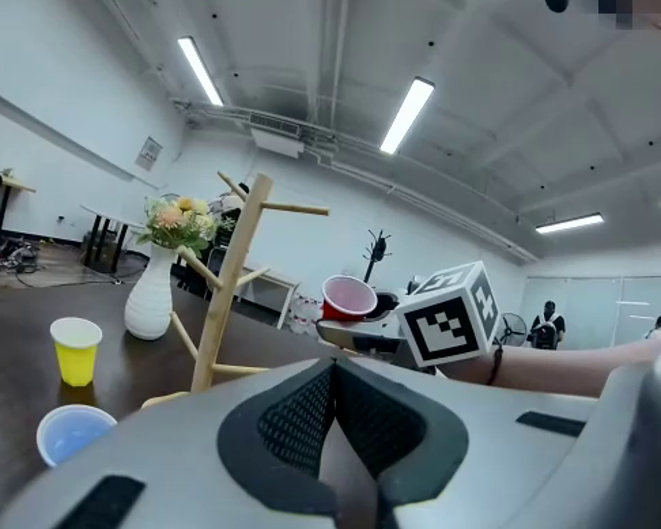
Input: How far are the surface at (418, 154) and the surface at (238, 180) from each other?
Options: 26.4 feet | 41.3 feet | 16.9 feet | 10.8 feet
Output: 10.8 feet
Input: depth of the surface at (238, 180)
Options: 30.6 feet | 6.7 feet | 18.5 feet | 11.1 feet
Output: 11.1 feet
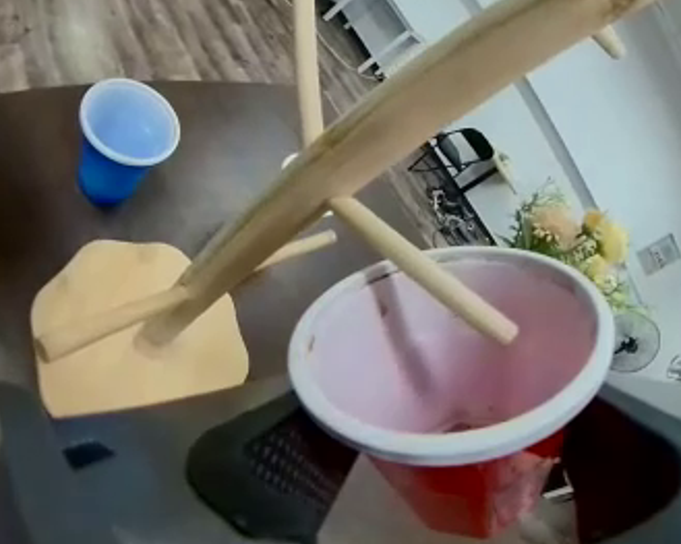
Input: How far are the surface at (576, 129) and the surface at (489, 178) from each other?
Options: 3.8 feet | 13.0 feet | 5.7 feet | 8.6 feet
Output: 3.8 feet
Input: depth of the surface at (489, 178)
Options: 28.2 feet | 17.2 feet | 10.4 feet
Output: 10.4 feet
